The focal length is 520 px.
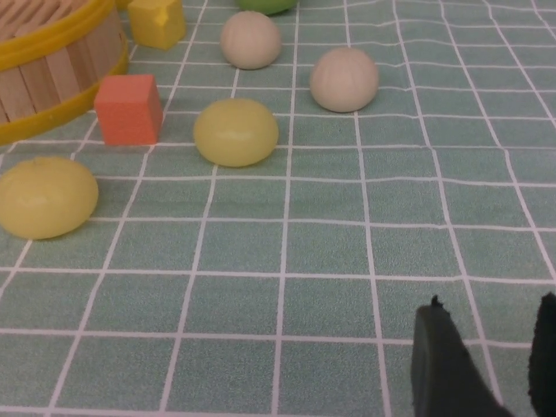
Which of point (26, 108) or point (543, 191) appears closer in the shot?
point (543, 191)

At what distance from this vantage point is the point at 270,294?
271 millimetres

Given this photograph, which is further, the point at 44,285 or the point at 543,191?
the point at 543,191

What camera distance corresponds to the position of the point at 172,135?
378 millimetres

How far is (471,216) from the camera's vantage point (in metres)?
0.309

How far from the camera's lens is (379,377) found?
236mm

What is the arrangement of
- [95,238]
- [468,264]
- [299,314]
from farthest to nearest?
1. [95,238]
2. [468,264]
3. [299,314]

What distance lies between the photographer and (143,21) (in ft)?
1.514

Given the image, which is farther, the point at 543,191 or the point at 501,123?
the point at 501,123

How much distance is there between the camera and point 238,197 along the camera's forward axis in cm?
32.7

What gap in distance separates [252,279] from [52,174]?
124 millimetres

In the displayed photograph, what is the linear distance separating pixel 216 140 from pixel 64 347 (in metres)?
0.148

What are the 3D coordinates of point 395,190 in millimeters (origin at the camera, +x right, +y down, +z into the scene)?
(73, -11, 328)

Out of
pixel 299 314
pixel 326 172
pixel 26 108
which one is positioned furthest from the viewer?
pixel 26 108

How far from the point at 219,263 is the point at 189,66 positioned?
227 mm

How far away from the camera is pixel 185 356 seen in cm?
24.7

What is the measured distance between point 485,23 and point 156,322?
41.8cm

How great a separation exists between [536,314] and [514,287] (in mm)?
18

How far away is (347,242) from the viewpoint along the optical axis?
0.296 m

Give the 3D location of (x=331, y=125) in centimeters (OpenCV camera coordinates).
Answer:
(3.9, -6.1, 38.3)

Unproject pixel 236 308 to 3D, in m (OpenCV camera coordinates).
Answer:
(-0.021, 0.051, 0.266)

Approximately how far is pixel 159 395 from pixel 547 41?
442mm

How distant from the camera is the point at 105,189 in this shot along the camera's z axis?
33.5 cm
